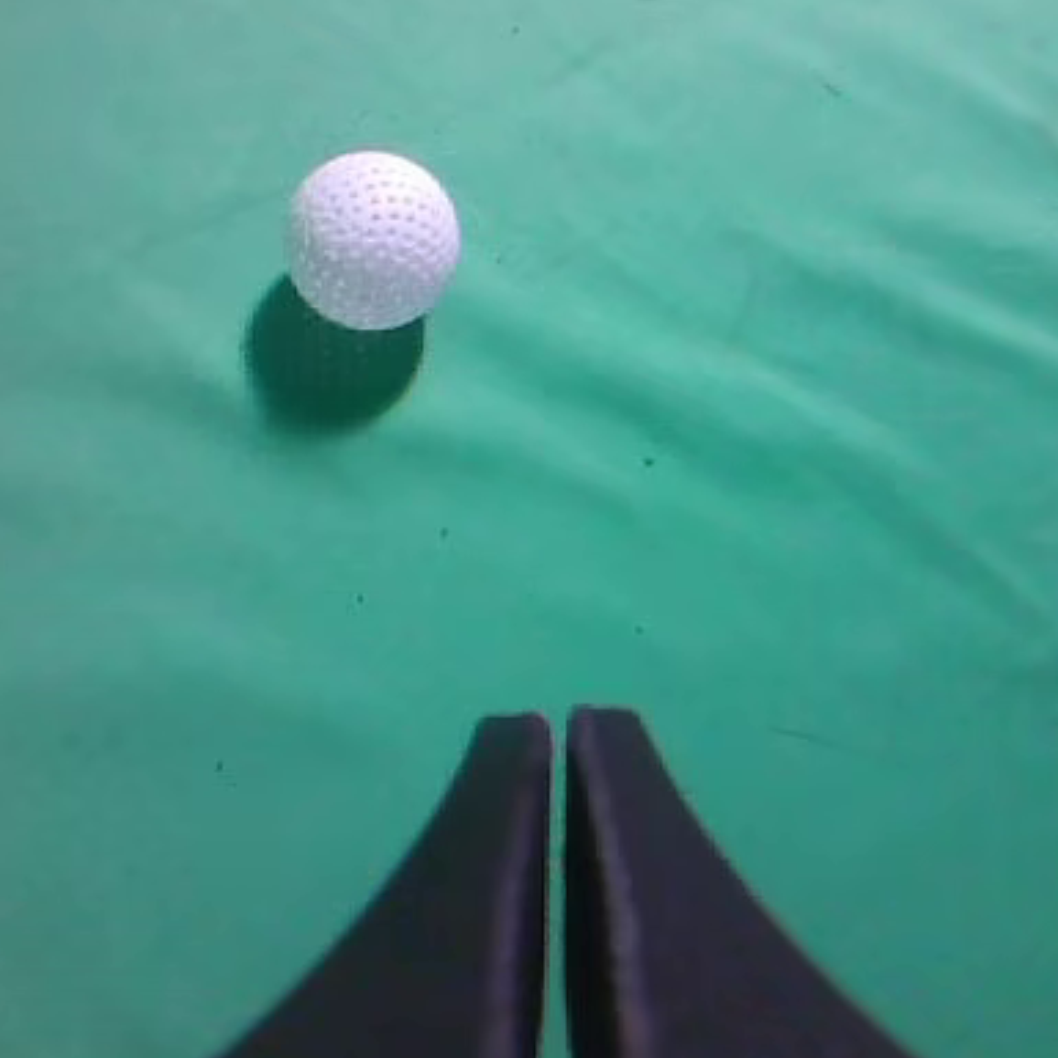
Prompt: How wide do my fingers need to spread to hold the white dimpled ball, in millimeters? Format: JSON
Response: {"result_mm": 37}

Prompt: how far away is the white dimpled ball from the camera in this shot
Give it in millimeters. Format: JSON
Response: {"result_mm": 290}

